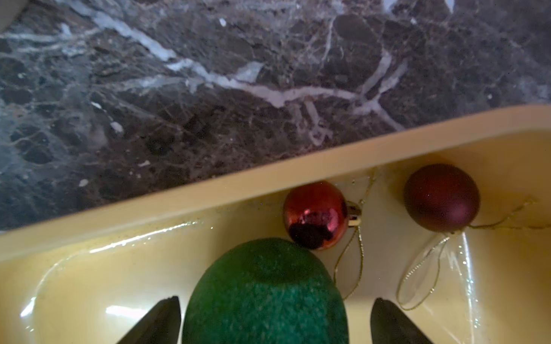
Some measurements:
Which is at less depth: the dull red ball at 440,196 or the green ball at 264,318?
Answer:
Pretty sure it's the green ball.
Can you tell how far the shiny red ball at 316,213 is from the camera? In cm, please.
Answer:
10.0 centimeters.
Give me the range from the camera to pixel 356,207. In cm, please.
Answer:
That's 12.0 centimeters.
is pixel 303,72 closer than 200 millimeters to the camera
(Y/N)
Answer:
Y
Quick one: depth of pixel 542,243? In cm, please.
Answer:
Roughly 10.0 centimeters.
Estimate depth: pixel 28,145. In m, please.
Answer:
The depth is 0.113 meters.
